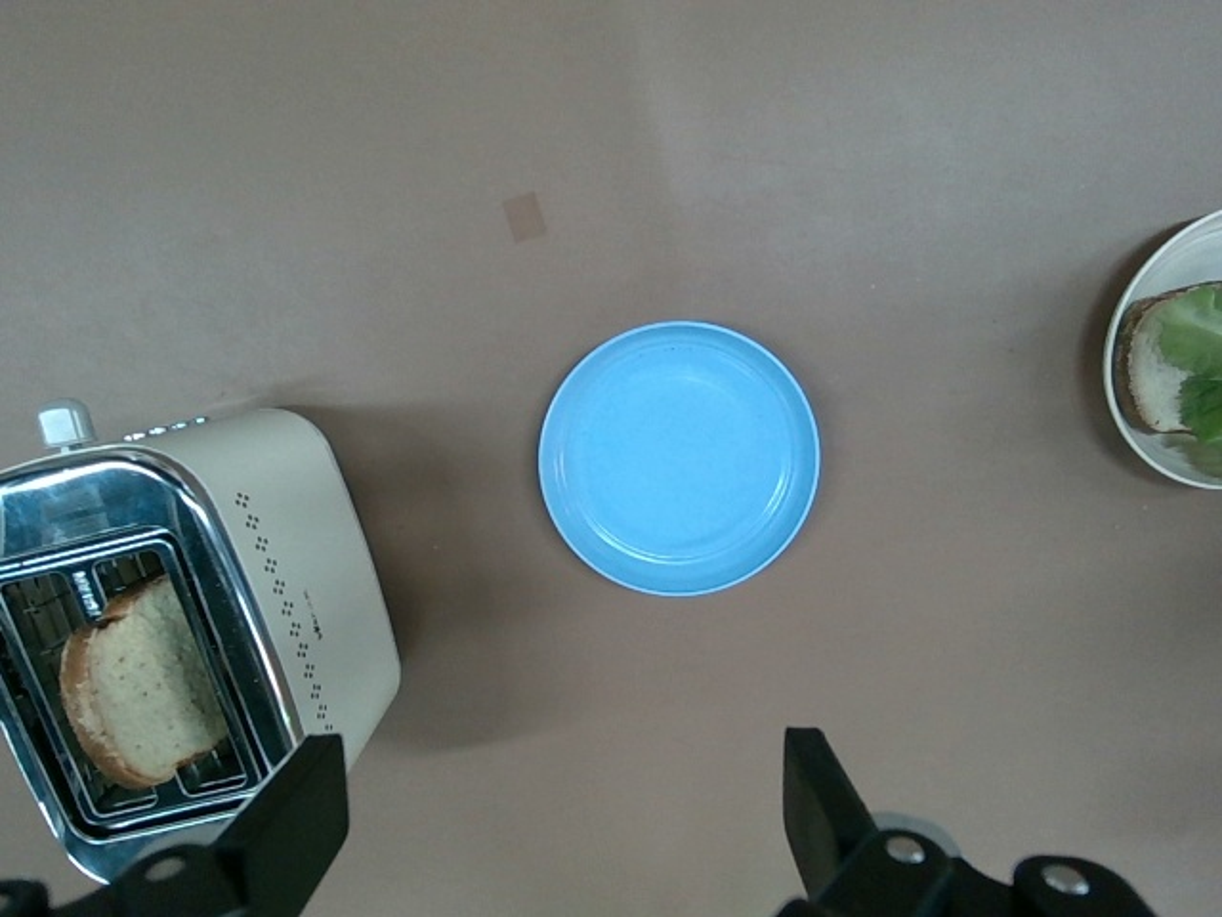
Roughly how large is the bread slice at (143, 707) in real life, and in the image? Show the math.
Actual size ~ 9.2 cm
Edge pixels: (104, 612), (172, 777)
Size in the image = sqrt((172 - 104)**2 + (777 - 612)**2) = 178 px
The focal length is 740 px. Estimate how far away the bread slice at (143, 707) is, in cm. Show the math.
Depth = focal length * actual size / size in the image = 740 * 9.2 / 178 = 38.2 cm
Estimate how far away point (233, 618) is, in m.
0.38
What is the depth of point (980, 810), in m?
0.61
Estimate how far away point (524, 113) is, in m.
0.50
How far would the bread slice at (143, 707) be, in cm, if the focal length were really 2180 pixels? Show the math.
Depth = focal length * actual size / size in the image = 2180 * 9.2 / 178 = 112.7 cm
